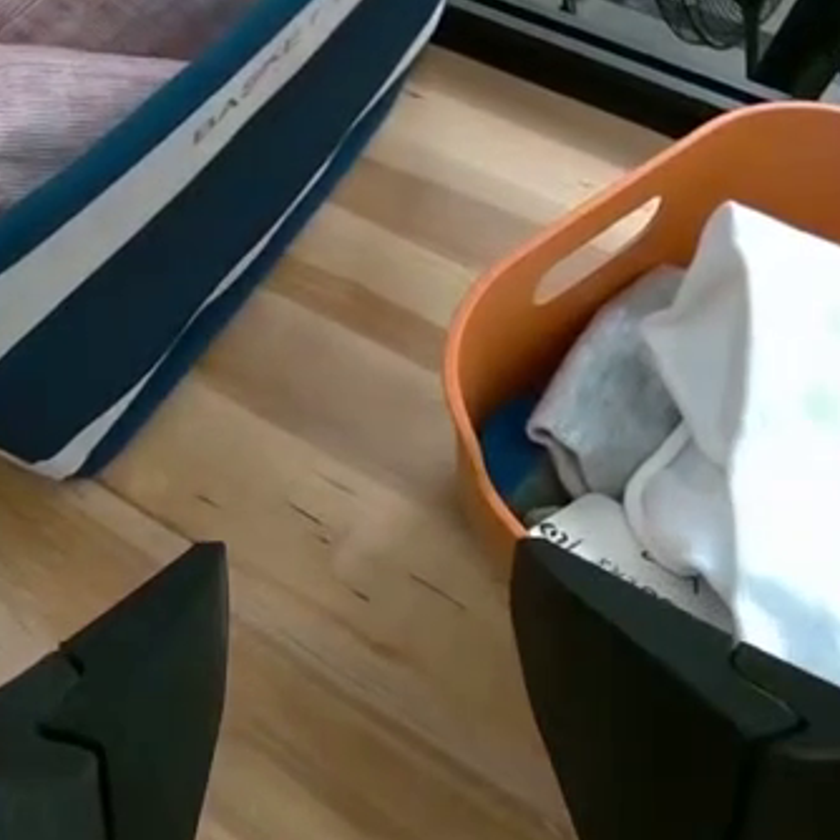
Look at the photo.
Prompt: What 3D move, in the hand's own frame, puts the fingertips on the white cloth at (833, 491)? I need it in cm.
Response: Right by 11 centimeters, down by 2 centimeters and forward by 7 centimeters.

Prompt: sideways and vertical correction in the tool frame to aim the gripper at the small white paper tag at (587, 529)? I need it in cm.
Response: Right by 6 centimeters and down by 4 centimeters.

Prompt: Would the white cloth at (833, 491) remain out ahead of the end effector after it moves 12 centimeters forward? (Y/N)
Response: N.

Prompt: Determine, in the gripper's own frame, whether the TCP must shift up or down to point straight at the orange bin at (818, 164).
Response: Up.

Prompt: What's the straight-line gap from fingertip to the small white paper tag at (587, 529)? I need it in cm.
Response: 11 centimeters.

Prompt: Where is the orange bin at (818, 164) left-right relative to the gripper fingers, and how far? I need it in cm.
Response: Right by 13 centimeters.

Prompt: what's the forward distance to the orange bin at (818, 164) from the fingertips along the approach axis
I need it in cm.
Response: 13 centimeters.

